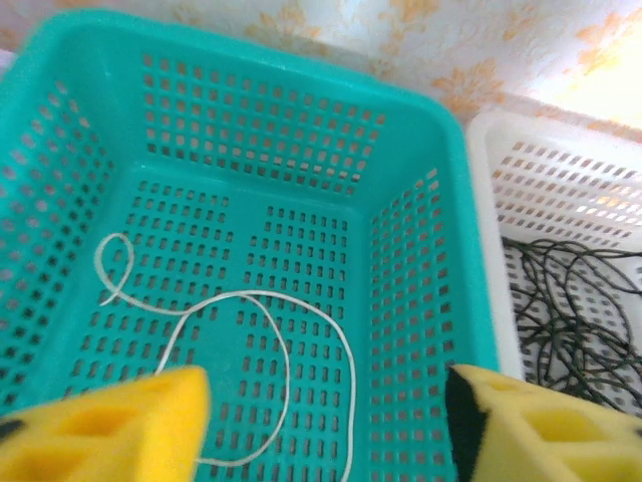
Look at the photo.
Measured along the approach axis, the fingertips are short of the teal basket at pixel (421,232) by 16.7 centimeters.
Horizontally, the teal basket at pixel (421,232) is offset from the gripper to the right.
